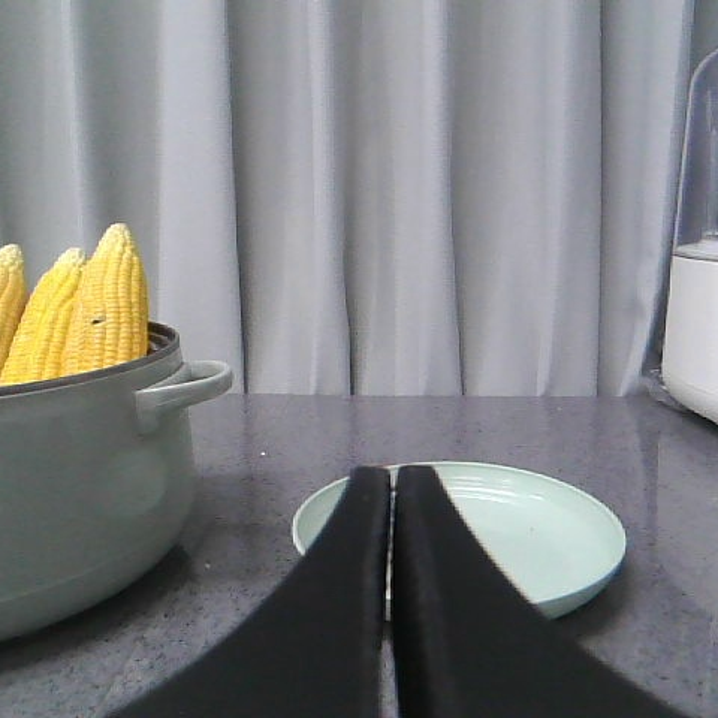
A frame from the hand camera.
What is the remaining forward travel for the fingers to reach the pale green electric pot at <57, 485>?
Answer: 20.9 centimetres.
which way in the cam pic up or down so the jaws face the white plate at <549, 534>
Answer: Go down.
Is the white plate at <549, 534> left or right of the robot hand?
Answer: Right, judging by the image.
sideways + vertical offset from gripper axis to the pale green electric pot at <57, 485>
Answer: The gripper should go 16.1 centimetres to the left and 12.5 centimetres down.
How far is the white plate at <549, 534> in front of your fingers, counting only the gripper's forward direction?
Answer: 28.3 centimetres or so.
